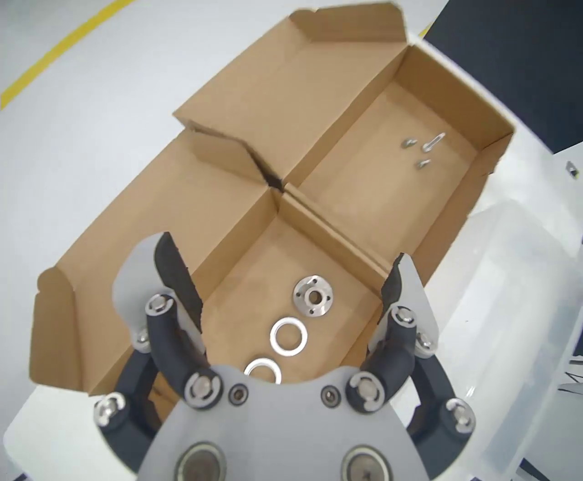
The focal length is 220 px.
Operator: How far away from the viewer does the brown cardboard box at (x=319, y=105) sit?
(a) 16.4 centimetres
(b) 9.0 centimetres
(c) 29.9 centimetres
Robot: c
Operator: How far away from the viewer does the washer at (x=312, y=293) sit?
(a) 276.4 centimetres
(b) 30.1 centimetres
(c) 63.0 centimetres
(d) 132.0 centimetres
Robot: b
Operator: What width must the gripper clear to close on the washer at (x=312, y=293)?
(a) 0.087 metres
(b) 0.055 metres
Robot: b
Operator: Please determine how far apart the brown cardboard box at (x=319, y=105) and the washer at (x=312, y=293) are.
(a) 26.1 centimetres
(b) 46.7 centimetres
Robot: a
